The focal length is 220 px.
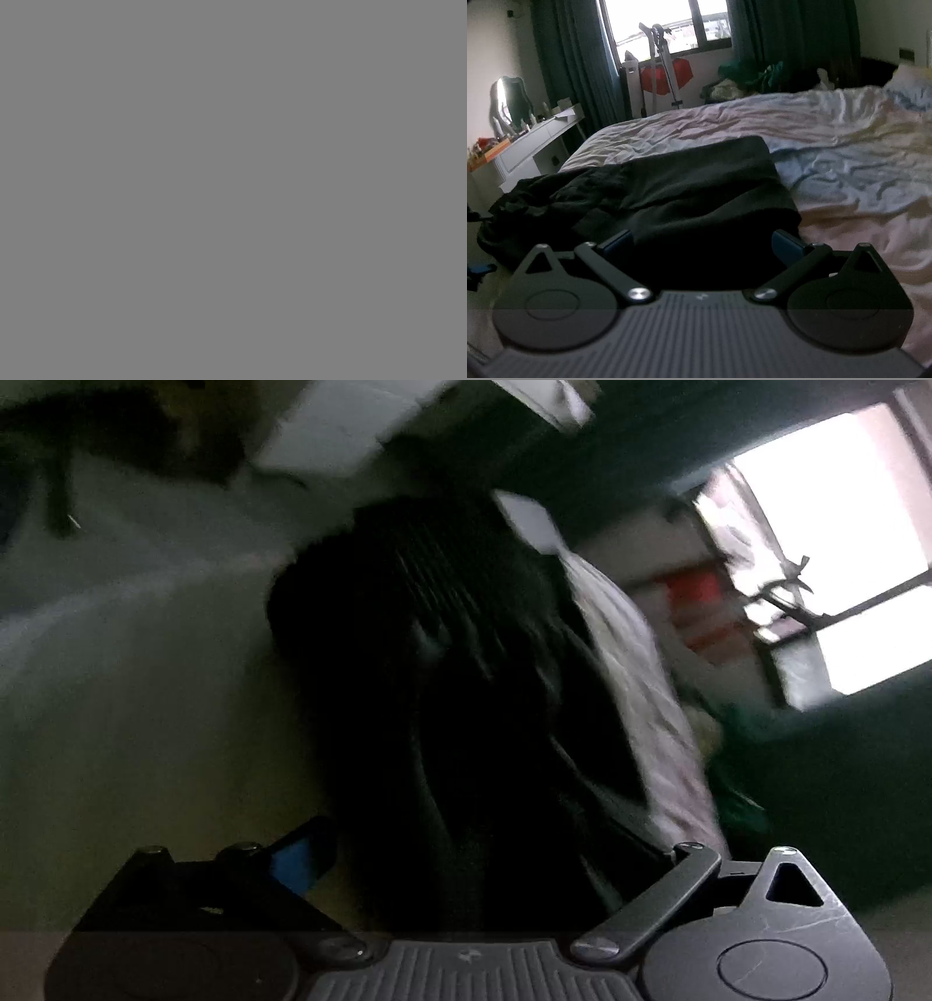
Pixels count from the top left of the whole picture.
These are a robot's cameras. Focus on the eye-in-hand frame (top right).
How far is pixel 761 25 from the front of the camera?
1.33 m

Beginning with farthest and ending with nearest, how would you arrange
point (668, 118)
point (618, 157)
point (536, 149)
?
point (536, 149)
point (668, 118)
point (618, 157)

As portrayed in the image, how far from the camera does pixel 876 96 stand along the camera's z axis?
2.018 feet

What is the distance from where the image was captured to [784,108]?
0.60m

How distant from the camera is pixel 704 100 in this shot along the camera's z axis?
1.68 metres

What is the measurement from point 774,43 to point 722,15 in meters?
0.57

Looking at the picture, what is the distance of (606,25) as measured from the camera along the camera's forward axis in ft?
4.96

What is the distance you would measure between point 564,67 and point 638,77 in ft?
3.54

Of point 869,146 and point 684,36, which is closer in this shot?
point 869,146

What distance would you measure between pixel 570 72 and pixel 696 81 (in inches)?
49.73

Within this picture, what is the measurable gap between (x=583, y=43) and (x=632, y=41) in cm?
48.3

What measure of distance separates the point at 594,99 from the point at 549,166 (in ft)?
2.61

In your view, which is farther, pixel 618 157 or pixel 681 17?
pixel 681 17

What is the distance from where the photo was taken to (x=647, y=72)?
134.0 cm

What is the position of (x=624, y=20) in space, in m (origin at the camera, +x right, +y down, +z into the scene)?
(-0.775, -1.573, 1.553)

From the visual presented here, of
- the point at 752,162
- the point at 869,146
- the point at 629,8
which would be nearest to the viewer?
the point at 752,162

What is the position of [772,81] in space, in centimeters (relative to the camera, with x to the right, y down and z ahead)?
(45.0, -65.9, 124.6)

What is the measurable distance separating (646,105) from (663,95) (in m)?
0.16

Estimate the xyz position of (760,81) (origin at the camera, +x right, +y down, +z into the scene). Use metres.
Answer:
(0.391, -0.702, 1.347)

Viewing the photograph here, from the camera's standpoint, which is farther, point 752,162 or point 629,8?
point 629,8

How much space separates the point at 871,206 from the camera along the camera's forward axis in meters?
0.25

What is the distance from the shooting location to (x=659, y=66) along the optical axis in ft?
4.21

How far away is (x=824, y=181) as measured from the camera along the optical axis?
0.32 meters
